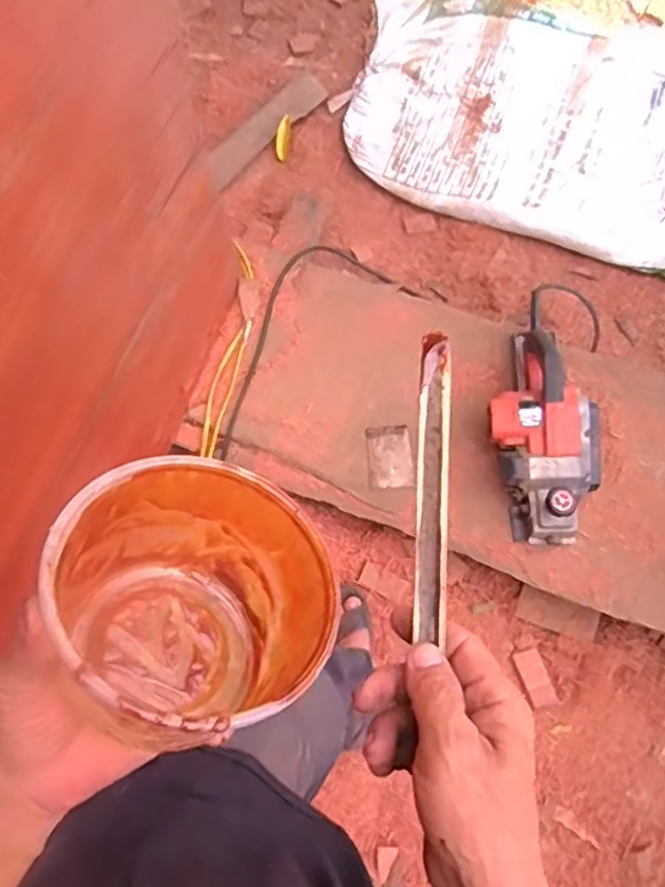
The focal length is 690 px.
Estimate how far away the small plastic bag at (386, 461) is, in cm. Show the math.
Edges: (390, 425), (389, 489)
Actual size ≈ 11.4 cm
Apparent size = sqrt((390 - 389)^2 + (489 - 425)^2) = 64 px
Depth = focal length * actual size / apparent size = 690 * 11.4 / 64 = 122.9 cm
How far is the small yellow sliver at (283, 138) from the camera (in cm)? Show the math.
Edges: (288, 115), (278, 160)
Actual size ≈ 10.3 cm
Apparent size = sqrt((288 - 278)^2 + (160 - 115)^2) = 46 px
Depth = focal length * actual size / apparent size = 690 * 10.3 / 46 = 154.5 cm
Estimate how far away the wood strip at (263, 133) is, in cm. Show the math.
Edges: (210, 176), (318, 81)
Actual size ≈ 31.9 cm
Apparent size = sqrt((318 - 210)^2 + (176 - 81)^2) = 144 px
Depth = focal length * actual size / apparent size = 690 * 31.9 / 144 = 152.9 cm
